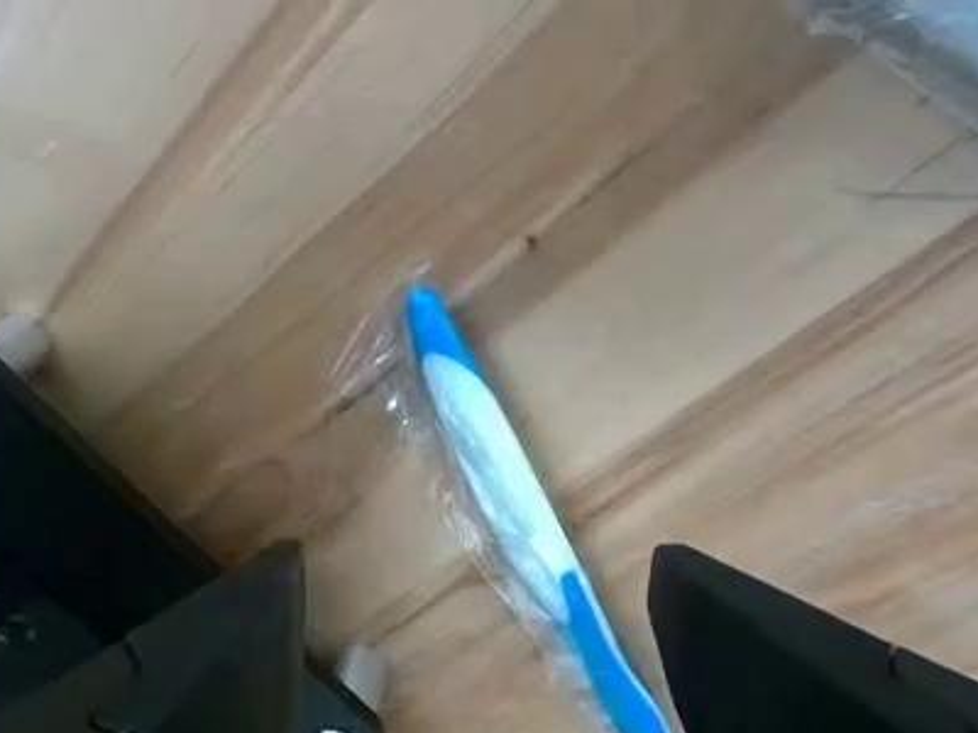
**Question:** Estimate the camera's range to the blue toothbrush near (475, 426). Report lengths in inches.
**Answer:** 5.9 inches

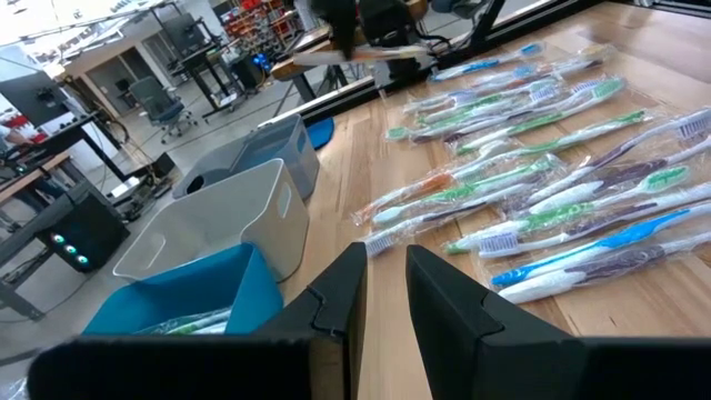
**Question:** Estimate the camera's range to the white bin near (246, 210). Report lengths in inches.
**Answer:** 19.2 inches

